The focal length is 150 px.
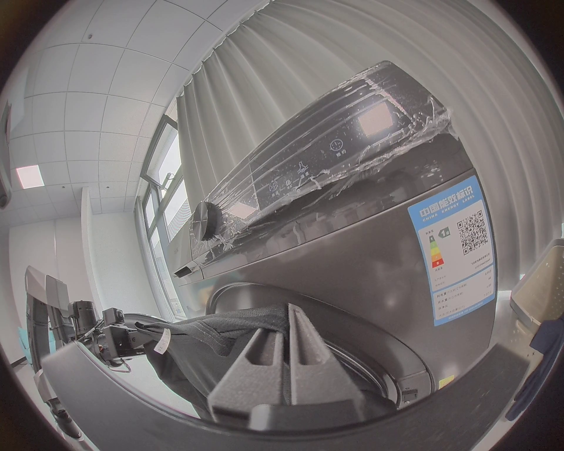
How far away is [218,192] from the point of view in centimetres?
20.2

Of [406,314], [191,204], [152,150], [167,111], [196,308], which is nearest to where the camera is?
[406,314]

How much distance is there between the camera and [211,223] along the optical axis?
19.6 centimetres

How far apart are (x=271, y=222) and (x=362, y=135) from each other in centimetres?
10.9

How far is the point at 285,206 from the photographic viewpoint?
0.445 feet

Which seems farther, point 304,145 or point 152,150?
point 152,150

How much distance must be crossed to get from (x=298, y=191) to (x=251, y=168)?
71 millimetres

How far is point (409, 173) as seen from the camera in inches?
3.38

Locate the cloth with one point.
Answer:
(236, 328)

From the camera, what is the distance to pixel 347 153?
0.329ft

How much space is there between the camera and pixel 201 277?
0.258 meters

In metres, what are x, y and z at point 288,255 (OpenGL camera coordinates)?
(0.006, -0.030, -0.149)

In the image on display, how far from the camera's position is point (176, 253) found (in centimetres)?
30.7

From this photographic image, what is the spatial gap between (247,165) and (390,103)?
0.496 feet

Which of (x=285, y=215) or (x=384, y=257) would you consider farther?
(x=285, y=215)

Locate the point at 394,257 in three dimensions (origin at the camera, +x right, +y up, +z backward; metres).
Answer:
(0.086, -0.024, -0.099)

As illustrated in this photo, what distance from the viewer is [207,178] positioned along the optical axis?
3.283 ft

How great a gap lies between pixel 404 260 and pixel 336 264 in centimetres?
5.6
